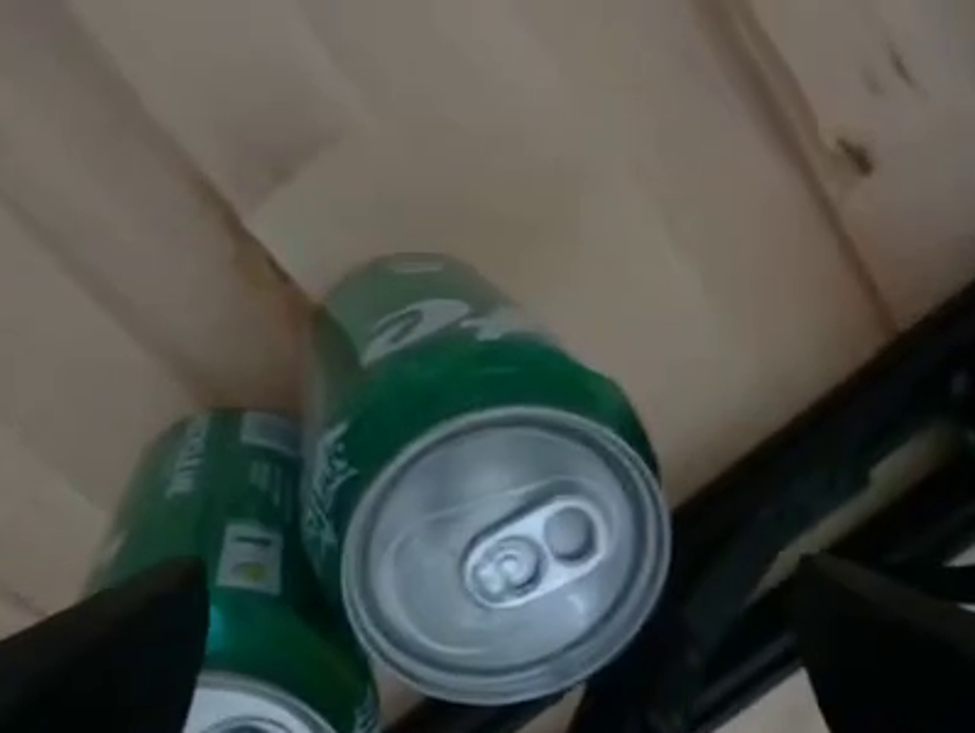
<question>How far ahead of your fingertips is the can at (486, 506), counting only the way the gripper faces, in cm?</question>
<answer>Approximately 1.5 centimetres.</answer>
